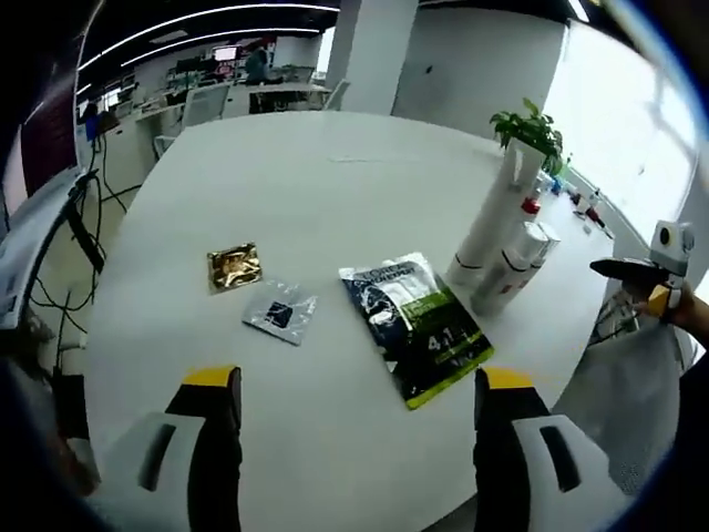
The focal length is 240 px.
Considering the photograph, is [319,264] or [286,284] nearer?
[286,284]

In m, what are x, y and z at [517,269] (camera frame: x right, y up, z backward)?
(0.155, -0.004, -0.191)

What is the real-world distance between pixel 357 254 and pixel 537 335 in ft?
0.896

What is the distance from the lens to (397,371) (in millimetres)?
193

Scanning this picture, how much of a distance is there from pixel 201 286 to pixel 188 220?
142 mm

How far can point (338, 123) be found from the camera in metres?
0.728

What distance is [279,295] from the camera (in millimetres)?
229

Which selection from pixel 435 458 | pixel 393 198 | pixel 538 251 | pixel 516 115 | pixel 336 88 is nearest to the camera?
pixel 435 458

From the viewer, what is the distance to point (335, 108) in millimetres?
1694

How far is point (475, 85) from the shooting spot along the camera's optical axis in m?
1.899

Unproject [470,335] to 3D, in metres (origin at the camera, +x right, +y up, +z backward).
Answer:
(0.121, -0.076, -0.226)

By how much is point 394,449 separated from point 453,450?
55 mm

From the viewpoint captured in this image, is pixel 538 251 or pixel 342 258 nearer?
pixel 538 251

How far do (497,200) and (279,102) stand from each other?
315.1 centimetres

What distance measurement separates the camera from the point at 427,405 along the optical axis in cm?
17.5

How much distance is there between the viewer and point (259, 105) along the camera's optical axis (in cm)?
214.7

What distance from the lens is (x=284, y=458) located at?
0.420ft

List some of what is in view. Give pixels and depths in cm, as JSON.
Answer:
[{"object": "green plant", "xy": [532, 129], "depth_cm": 63.3}, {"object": "white round table", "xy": [334, 176], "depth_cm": 41.8}, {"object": "grey sachet", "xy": [280, 310], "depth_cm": 21.8}, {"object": "gold sachet", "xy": [235, 266], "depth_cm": 24.4}, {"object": "dark green-and-white packet", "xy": [414, 327], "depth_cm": 22.4}, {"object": "tall white tube", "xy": [492, 216], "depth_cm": 20.6}]
